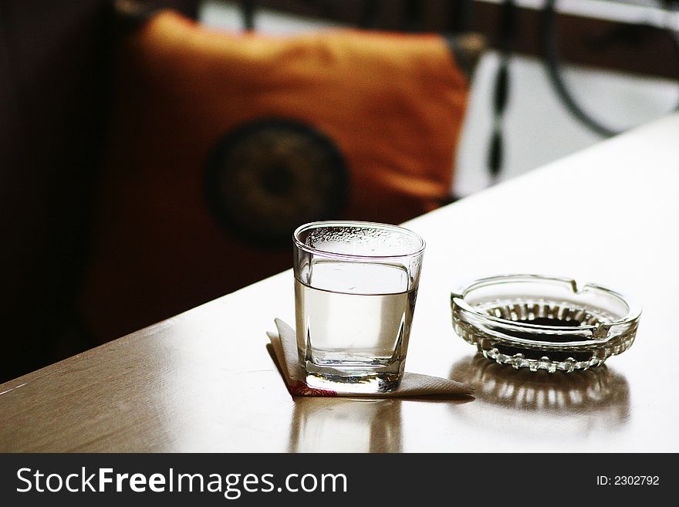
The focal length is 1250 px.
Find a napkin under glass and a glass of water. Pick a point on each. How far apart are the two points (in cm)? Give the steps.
Napkin under glass: at (403, 390), depth ~ 70.7 cm
Glass of water: at (354, 303), depth ~ 69.7 cm
Difference across the image ~ 5.7 cm
Depth difference = 70.7 - 69.7 = 1.0 cm
Distance = sqrt(difference across the image**2 + depth difference**2) = sqrt(5.7**2 + 1.0**2) = 5.8 cm
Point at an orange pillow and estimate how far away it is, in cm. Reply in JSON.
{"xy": [258, 156], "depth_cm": 142.2}
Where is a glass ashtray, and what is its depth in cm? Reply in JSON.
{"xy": [543, 321], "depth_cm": 78.9}
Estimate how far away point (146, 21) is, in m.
1.482
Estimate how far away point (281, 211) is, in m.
1.418
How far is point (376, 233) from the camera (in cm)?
76.0
